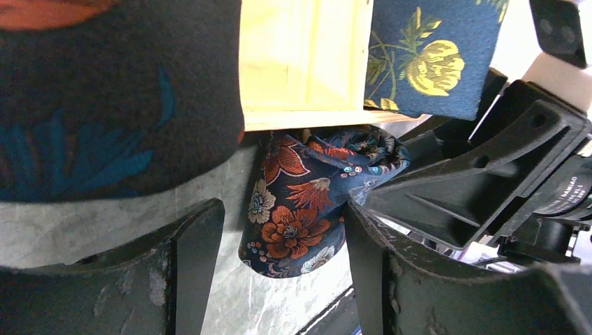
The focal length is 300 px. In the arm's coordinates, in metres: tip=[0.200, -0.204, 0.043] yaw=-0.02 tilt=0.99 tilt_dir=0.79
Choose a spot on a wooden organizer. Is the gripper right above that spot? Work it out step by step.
Wooden organizer: pixel (308, 119)
Where the gripper would land: (282, 204)
Offset right in the picture ≈ -0.007 m (as if seen from straight overhead; perspective puts the point's pixel right of the landing spot)
Offset up in the picture ≈ 0.043 m
Picture right, in the arm's axes = (cos(yaw), sin(yaw)) = (cos(-0.02), sin(-0.02)) = (1.000, -0.020)
Picture up, in the arm's axes = (-sin(yaw), cos(yaw)) = (0.020, 1.000)
Move = offset right × picture right + offset up × picture up = -0.007 × (1.000, -0.020) + 0.043 × (0.020, 1.000) = (-0.006, 0.043) m
New position = tip + move = (0.200, -0.204) + (-0.006, 0.043) = (0.194, -0.161) m
Length of the move = √((-0.006)² + 0.043²) = 0.043 m
Lined up (within 0.02 m)? 0.043 ≥ 0.02, so no
